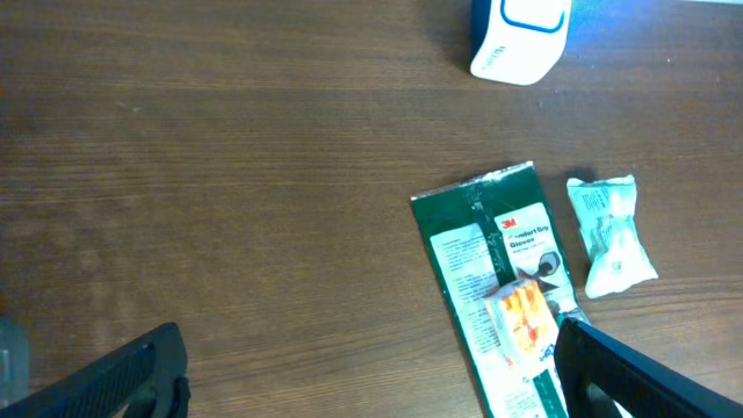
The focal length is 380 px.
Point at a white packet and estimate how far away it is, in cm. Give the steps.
Position in the image: (605, 199)
Edges: (603, 180), (623, 291)
Span in pixels = sqrt((623 - 603)^2 + (291 - 180)^2) = 113 px
Actual span ≈ 11.5 cm
Depth = focal length * actual span / span in pixels = 380 * 11.5 / 113 = 38.7 cm
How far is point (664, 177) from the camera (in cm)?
46.3
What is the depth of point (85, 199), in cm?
31.7
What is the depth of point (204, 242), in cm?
33.0
